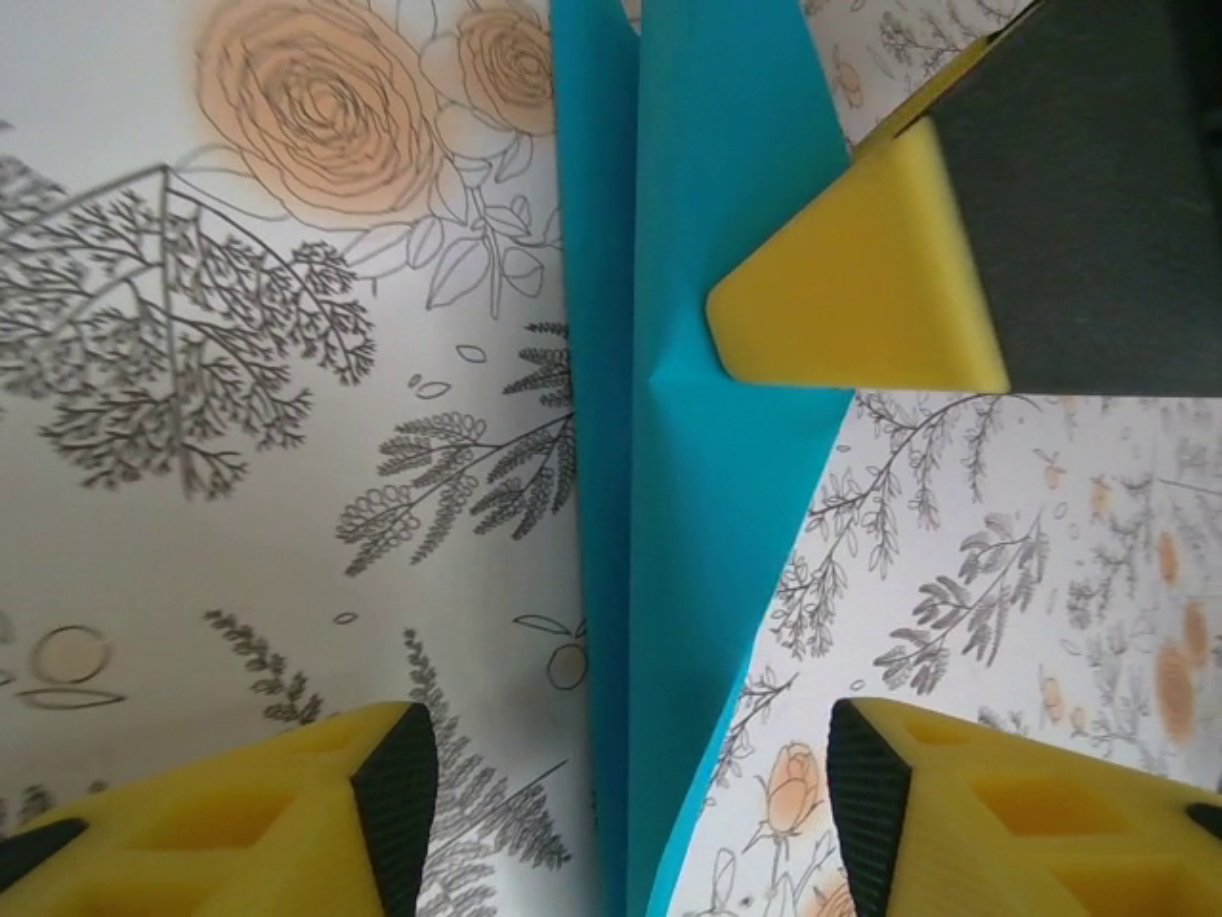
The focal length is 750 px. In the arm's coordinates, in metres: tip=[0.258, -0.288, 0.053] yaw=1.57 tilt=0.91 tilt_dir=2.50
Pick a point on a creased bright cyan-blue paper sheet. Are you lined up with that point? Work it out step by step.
Creased bright cyan-blue paper sheet: pixel (739, 142)
Spot straight below the gripper: (492, 710)
Offset right in the picture: about 0.018 m
Offset up in the picture: about 0.088 m
Picture right, in the arm's axes = (cos(yaw), sin(yaw)) = (cos(1.57), sin(1.57)) = (0.001, 1.000)
Picture up, in the arm's axes = (-sin(yaw), cos(yaw)) = (-1.000, 0.001)
Move = offset right * picture right + offset up * picture up = 0.018 * (0.001, 1.000) + 0.088 * (-1.000, 0.001) = (-0.088, 0.018) m
New position = tip + move = (0.258, -0.288) + (-0.088, 0.018) = (0.170, -0.270) m
Length of the move = sqrt((-0.088)^2 + 0.018^2) = 0.090 m
Lined up (within 0.02 m)? 0.090 >= 0.02, so no
